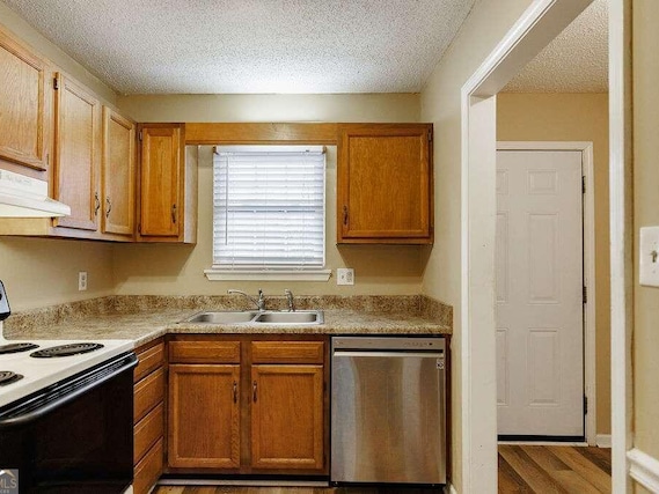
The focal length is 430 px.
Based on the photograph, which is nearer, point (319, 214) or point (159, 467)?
point (159, 467)

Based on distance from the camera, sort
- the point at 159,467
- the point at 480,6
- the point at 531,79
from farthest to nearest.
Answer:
1. the point at 531,79
2. the point at 159,467
3. the point at 480,6

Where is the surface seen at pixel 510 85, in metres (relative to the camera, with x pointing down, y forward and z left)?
(-1.11, 3.01, -1.23)

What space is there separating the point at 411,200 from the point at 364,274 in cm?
66

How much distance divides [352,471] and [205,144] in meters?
2.15

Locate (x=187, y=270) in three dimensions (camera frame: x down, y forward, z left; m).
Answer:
(0.17, 3.07, 1.02)

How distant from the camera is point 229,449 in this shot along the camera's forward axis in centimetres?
236

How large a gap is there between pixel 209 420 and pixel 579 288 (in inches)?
102

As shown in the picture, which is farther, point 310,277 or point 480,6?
point 310,277

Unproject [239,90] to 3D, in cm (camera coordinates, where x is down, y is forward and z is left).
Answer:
(-109, 300, 63)

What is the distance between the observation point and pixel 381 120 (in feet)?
10.1

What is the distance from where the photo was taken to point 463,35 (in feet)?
7.12

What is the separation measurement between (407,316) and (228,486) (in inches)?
57.3

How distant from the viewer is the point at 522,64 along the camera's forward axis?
1707mm

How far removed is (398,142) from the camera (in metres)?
2.73

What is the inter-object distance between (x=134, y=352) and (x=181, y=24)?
1632 mm

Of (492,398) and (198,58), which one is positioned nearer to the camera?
(492,398)

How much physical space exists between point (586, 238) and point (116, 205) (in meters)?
3.09

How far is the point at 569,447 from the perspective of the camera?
301 cm

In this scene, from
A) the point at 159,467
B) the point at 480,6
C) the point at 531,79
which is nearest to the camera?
the point at 480,6

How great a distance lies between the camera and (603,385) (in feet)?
10.0

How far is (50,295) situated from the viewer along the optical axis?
7.77 ft

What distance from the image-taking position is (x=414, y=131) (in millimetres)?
2720
